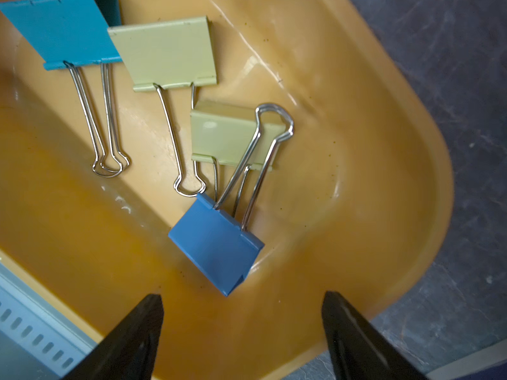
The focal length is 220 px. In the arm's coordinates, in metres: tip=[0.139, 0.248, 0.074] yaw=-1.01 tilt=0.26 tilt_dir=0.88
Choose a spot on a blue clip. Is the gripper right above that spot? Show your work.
Blue clip: pixel (215, 242)
Going straight down, the gripper lands at: (244, 269)
Gap right in the image ≈ -0.018 m
Gap up in the image ≈ 0.011 m
Image right, in the arm's axes = (cos(yaw), sin(yaw)) = (cos(-1.01), sin(-1.01)) = (0.532, -0.847)
Image up, in the arm's axes = (-sin(yaw), cos(yaw)) = (0.847, 0.532)
Move = gap right · image right + gap up · image up = -0.018 · (0.532, -0.847) + 0.011 · (0.847, 0.532) = (0.000, 0.021) m
Target = tip + move = (0.139, 0.248) + (0.000, 0.021) = (0.139, 0.269) m
Length of the move = √(0.000² + 0.021²) = 0.021 m
Lined up (within 0.02 m)? 0.021 ≥ 0.02, so no
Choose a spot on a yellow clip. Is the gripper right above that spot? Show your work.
Yellow clip: pixel (225, 132)
Going straight down, the gripper lands at: (244, 269)
Gap right in the image ≈ -0.012 m
Gap up in the image ≈ 0.070 m
Image right, in the arm's axes = (cos(yaw), sin(yaw)) = (cos(-1.01), sin(-1.01)) = (0.532, -0.847)
Image up, in the arm's axes = (-sin(yaw), cos(yaw)) = (0.847, 0.532)
Move = gap right · image right + gap up · image up = -0.012 · (0.532, -0.847) + 0.070 · (0.847, 0.532) = (0.053, 0.047) m
Target = tip + move = (0.139, 0.248) + (0.053, 0.047) = (0.192, 0.295) m
Length of the move = √(0.053² + 0.047²) = 0.071 m
Lined up (within 0.02 m)? 0.071 ≥ 0.02, so no
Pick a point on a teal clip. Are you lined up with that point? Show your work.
Teal clip: pixel (62, 29)
Going straight down, the gripper lands at: (244, 269)
Gap right in the image ≈ -0.101 m
Gap up in the image ≈ 0.120 m
Image right, in the arm's axes = (cos(yaw), sin(yaw)) = (cos(-1.01), sin(-1.01)) = (0.532, -0.847)
Image up, in the arm's axes = (-sin(yaw), cos(yaw)) = (0.847, 0.532)
Move = gap right · image right + gap up · image up = -0.101 · (0.532, -0.847) + 0.120 · (0.847, 0.532) = (0.048, 0.149) m
Target = tip + move = (0.139, 0.248) + (0.048, 0.149) = (0.187, 0.397) m
Length of the move = √(0.048² + 0.149²) = 0.157 m
Lined up (within 0.02 m)? 0.157 ≥ 0.02, so no
